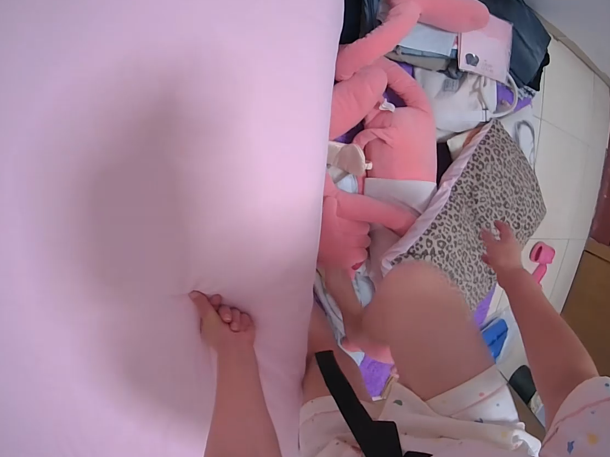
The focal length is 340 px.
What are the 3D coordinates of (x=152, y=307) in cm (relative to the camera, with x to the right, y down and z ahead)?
(-24.3, 12.4, 49.0)

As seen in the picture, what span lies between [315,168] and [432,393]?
372 millimetres

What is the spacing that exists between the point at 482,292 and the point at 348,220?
480mm

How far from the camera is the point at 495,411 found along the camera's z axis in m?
0.365

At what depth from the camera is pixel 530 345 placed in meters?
0.364

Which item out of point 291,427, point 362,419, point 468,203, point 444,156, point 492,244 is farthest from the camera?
point 444,156

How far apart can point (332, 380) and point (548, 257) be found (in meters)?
1.779

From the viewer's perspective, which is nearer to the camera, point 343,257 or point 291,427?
point 291,427

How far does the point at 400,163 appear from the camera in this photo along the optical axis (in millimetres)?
895

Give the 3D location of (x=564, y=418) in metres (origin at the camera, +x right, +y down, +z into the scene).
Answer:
(0.236, 0.171, 0.201)

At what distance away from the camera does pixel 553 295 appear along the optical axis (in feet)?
6.642

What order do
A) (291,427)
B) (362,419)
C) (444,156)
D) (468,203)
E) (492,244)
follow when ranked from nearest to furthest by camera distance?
1. (362,419)
2. (492,244)
3. (291,427)
4. (468,203)
5. (444,156)

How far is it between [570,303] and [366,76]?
101.01 inches

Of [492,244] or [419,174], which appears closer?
[492,244]

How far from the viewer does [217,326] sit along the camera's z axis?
0.518m

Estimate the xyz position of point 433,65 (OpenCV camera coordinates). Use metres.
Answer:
(0.412, -0.534, 0.950)

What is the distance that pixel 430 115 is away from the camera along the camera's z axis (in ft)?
2.906

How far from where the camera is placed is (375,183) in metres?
0.966

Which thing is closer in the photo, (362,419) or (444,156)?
(362,419)

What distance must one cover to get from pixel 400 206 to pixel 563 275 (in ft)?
6.415

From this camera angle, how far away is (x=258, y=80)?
1.325ft

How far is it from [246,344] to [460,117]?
956 mm

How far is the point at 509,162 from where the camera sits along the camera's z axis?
35.83 inches
